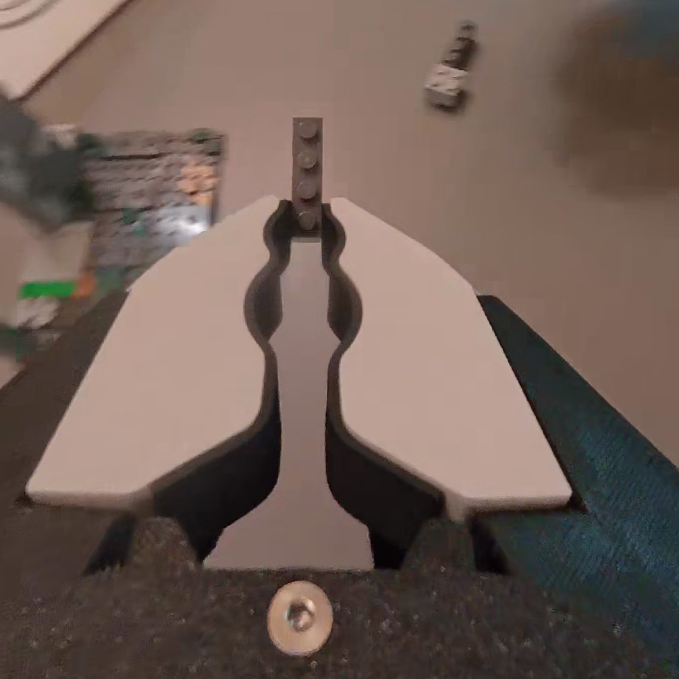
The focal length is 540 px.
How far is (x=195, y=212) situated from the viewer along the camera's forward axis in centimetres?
27.0

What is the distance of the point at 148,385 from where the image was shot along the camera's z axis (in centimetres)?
7.7

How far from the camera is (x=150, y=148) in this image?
0.279m

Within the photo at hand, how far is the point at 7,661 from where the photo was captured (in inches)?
1.96

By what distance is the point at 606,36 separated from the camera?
0.887 feet

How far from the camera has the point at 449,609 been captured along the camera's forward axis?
0.183ft

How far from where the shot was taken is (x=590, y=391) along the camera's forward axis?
0.083 m

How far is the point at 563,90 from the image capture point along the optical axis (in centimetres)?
26.7

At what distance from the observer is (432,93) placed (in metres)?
0.264
